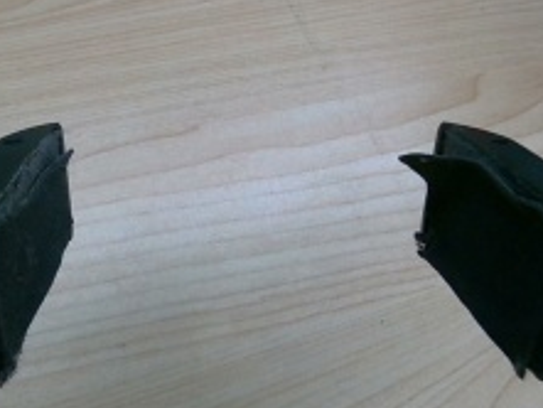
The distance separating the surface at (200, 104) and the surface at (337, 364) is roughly 11.2 centimeters.
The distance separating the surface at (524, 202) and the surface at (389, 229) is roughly 11.8 centimeters.
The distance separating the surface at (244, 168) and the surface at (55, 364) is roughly 9.6 centimeters.
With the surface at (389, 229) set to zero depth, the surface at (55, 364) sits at -4.6 centimeters.
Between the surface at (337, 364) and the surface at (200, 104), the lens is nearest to the surface at (337, 364).
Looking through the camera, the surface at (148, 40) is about 22.9 centimeters away.
